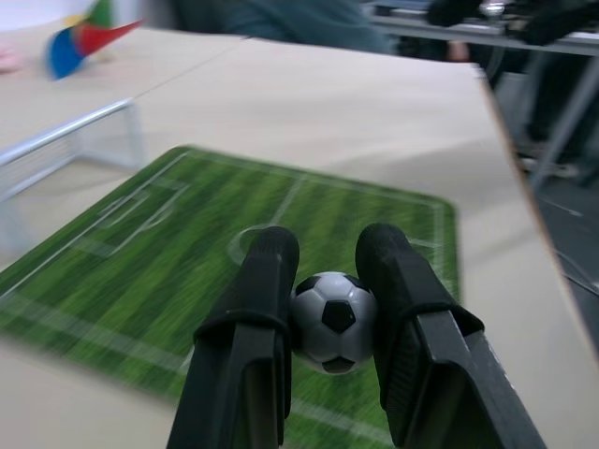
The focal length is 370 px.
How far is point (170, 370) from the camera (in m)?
0.156
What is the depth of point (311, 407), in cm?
14.5
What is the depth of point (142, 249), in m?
0.218
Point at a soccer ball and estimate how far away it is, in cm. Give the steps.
Location: (333, 306)
Opposite edges: (333, 272), (333, 373)
Size in the image = 373 − 272 = 101 px
Physical size ≈ 2.1 cm
Depth = focal length × physical size ÷ size in the image = 370 × 2.1 ÷ 101 = 7.7 cm
